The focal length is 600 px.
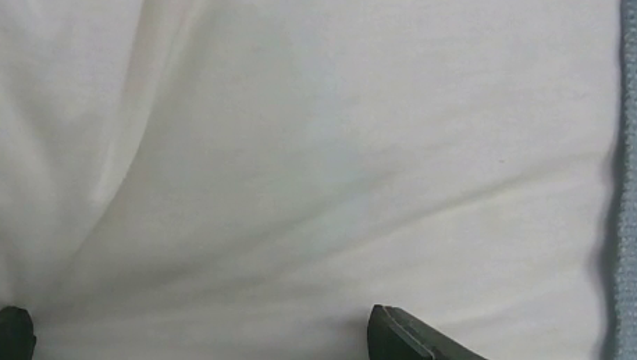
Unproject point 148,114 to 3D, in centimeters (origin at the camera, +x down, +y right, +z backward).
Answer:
(-1.4, -3.6, -12.3)

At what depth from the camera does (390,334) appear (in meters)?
0.13

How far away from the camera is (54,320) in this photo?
0.395 feet

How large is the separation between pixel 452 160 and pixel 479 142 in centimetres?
1.0

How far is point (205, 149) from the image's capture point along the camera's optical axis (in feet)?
0.41

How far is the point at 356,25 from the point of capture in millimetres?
145

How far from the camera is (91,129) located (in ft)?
0.39

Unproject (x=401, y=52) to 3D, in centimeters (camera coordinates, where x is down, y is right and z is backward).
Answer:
(-3.0, 1.9, -15.1)

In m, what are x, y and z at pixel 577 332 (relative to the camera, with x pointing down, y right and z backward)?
(0.043, 0.072, -0.177)

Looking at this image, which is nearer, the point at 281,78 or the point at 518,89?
the point at 281,78

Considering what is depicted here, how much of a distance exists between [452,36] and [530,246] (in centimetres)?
5.9

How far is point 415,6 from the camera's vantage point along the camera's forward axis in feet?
0.51

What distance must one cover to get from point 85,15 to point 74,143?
0.083 ft

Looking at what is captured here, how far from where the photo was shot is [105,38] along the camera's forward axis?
0.393 ft

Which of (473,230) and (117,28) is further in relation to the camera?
(473,230)

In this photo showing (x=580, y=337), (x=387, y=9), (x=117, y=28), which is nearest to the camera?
(x=117, y=28)

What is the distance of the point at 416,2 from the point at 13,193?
0.10 metres

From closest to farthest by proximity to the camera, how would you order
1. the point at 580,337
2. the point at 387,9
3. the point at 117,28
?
the point at 117,28, the point at 387,9, the point at 580,337

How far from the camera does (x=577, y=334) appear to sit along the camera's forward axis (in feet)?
0.58

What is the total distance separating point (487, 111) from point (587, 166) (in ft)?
0.13

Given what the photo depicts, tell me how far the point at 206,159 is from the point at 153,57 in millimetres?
23

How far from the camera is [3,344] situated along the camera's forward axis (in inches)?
4.41

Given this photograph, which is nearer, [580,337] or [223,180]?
[223,180]
